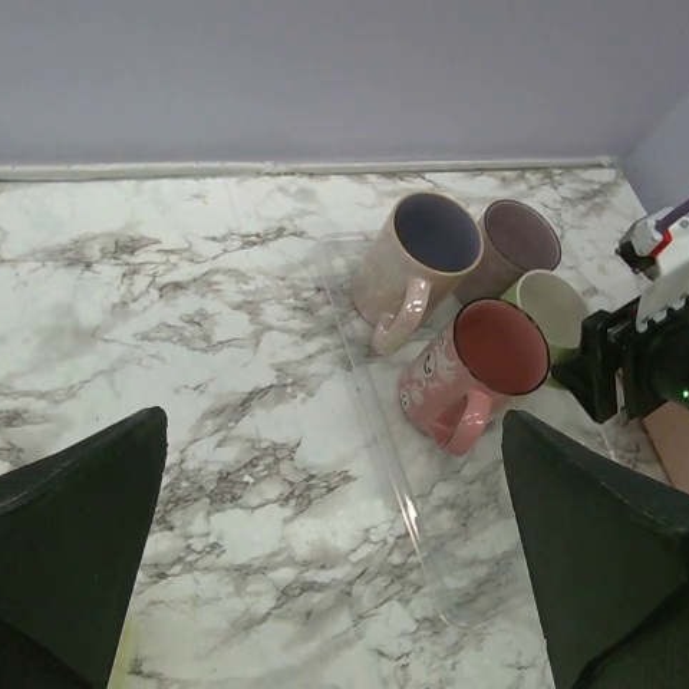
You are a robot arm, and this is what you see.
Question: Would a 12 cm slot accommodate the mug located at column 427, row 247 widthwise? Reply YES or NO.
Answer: YES

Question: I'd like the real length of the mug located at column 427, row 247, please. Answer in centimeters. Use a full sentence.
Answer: The real-world length of the mug located at column 427, row 247 comes to approximately 13.5 cm.

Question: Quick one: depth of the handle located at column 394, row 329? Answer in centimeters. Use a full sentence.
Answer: Relative to the camera, the handle located at column 394, row 329 sits at a depth of 47.0 cm.

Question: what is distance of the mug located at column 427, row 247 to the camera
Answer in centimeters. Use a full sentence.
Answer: The depth at the mug located at column 427, row 247 is 50.5 cm.

